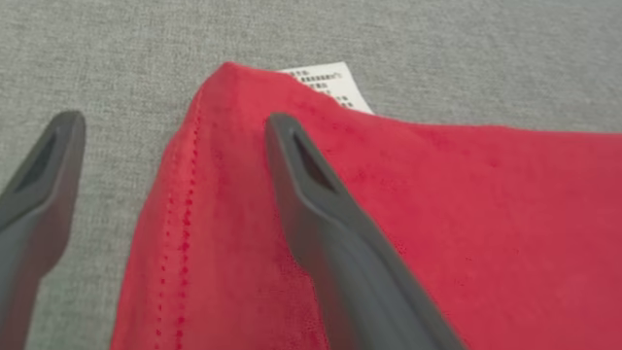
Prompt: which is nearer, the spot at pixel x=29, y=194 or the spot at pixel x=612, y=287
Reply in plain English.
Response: The spot at pixel x=29, y=194 is in front.

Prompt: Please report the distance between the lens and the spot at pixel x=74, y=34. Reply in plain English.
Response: It's 14.2 centimetres away.

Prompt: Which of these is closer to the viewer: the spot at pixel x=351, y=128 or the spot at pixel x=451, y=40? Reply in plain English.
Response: Closer: the spot at pixel x=351, y=128

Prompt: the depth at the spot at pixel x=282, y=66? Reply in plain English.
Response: About 15.9 centimetres from the camera.

